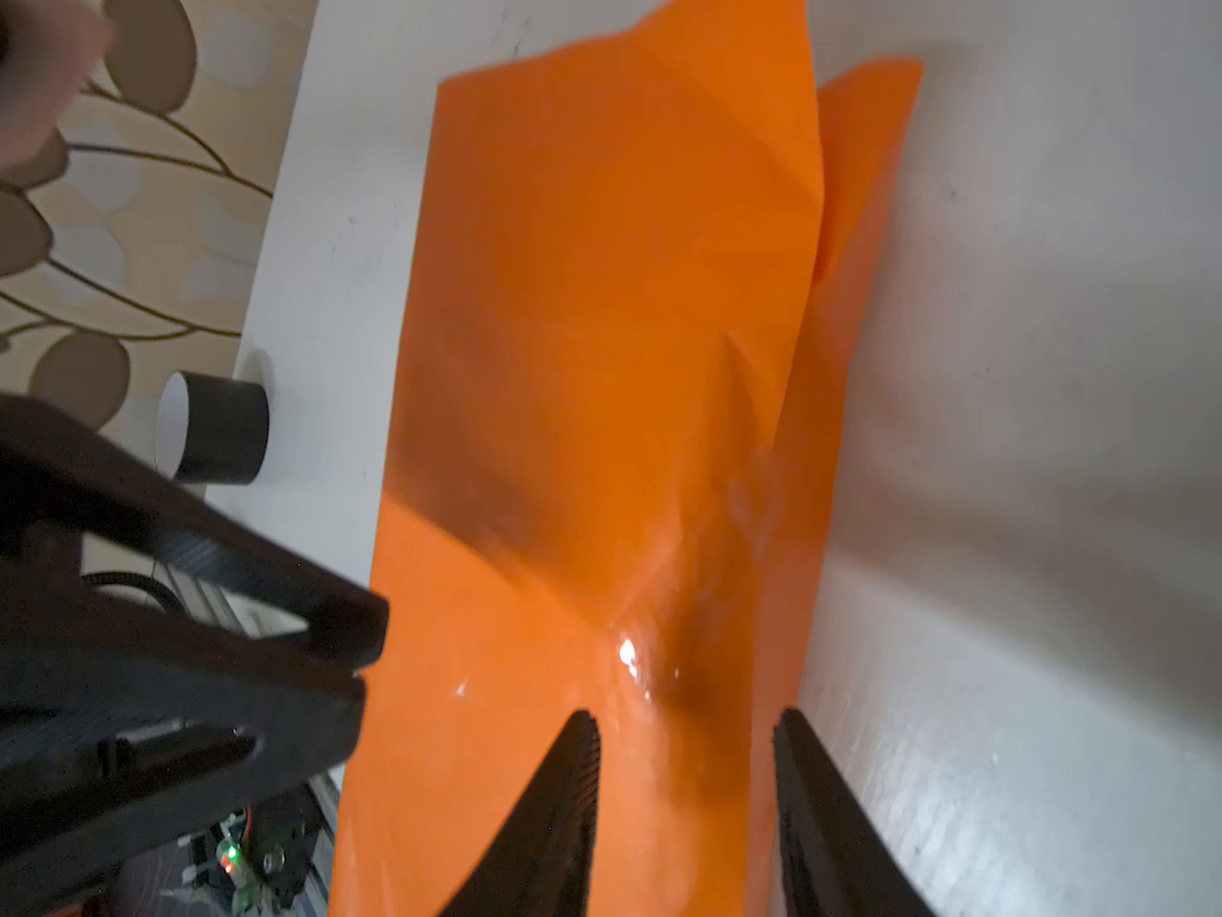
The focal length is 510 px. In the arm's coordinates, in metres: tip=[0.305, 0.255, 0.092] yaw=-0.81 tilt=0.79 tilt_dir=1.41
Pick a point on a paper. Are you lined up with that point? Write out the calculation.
Paper: pixel (608, 316)
Spot straight below the gripper: (817, 651)
Offset right in the picture: about -0.028 m
Offset up in the picture: about 0.086 m
Picture right, in the arm's axes = (cos(yaw), sin(yaw)) = (cos(-0.81), sin(-0.81)) = (0.689, -0.724)
Picture up, in the arm's axes = (-sin(yaw), cos(yaw)) = (0.724, 0.689)
Move = offset right * picture right + offset up * picture up = -0.028 * (0.689, -0.724) + 0.086 * (0.724, 0.689) = (0.043, 0.080) m
New position = tip + move = (0.305, 0.255) + (0.043, 0.080) = (0.348, 0.335) m
Length of the move = sqrt(0.043^2 + 0.080^2) = 0.091 m
Lined up (within 0.02 m)? 0.091 >= 0.02, so no
